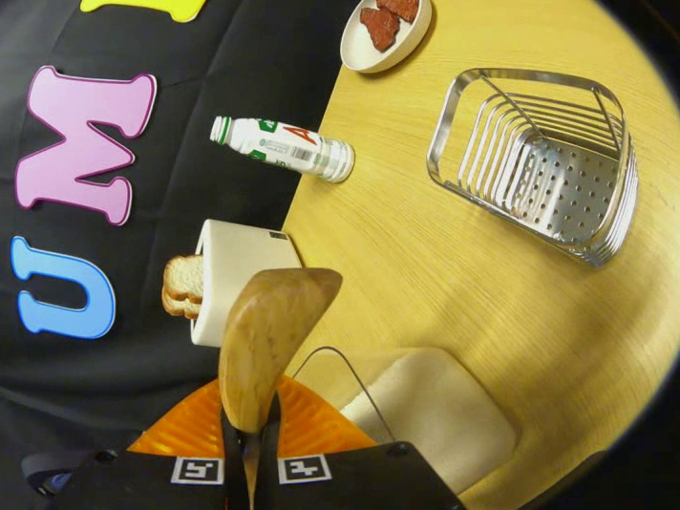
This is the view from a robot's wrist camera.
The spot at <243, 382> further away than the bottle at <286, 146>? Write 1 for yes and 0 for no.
0

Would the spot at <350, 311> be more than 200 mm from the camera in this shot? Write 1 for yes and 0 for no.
1

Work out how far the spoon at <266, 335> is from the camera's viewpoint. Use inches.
3.4 in.

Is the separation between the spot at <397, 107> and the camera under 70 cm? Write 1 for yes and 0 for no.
1

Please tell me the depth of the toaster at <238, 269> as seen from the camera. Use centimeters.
36.2 cm.

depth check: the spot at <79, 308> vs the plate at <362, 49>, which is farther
The spot at <79, 308>.

